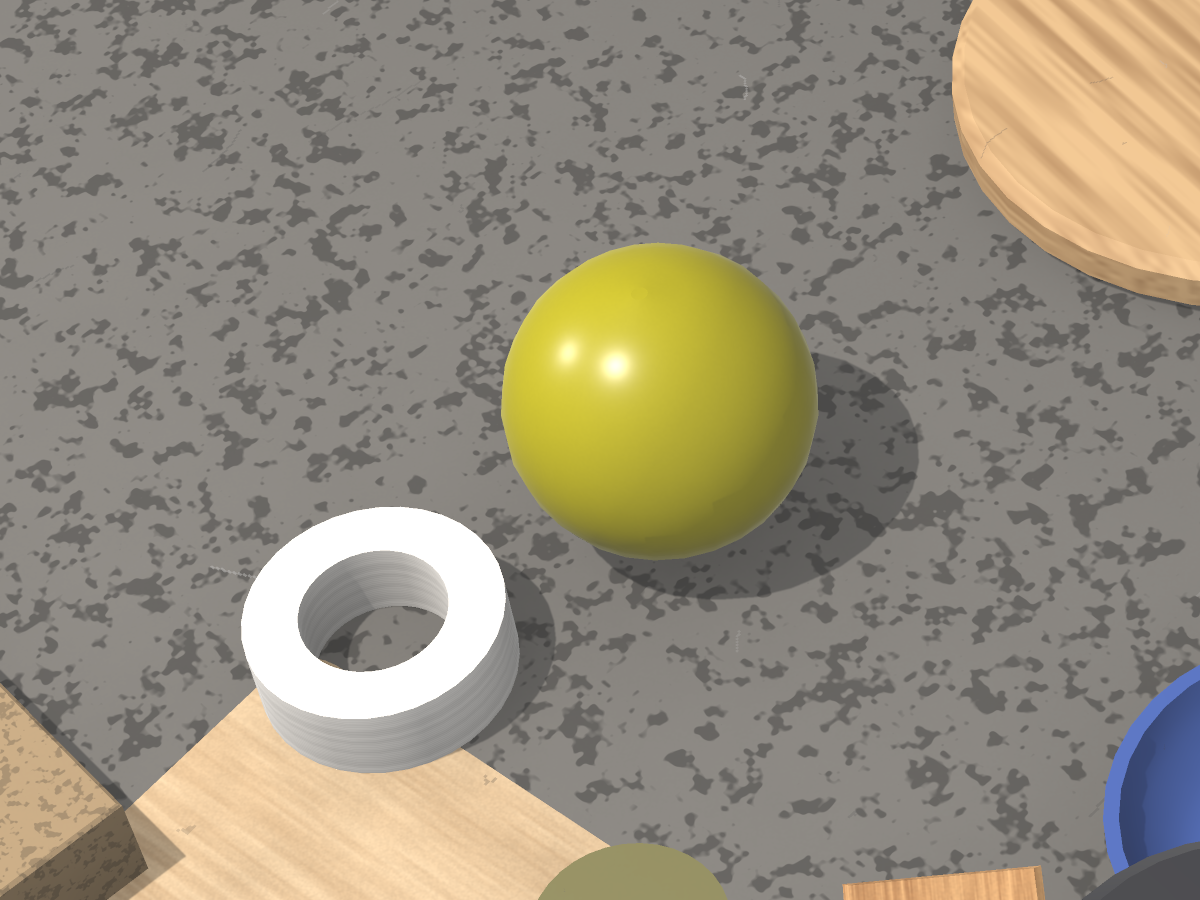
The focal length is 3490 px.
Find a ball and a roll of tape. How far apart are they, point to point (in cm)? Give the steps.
Ball: at (659, 401), depth ≈ 70.0 cm
Roll of tape: at (403, 695), depth ≈ 71.0 cm
Offset in the image plane ≈ 7.9 cm
Depth offset = 71.0 − 70.0 = 1.0 cm
Distance = √(offset in the image plane² + depth offset²) = √(7.9² + 1.0²) = 8.0 cm
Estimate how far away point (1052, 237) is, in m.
0.783
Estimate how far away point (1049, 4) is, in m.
0.825
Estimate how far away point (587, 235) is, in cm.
81.6
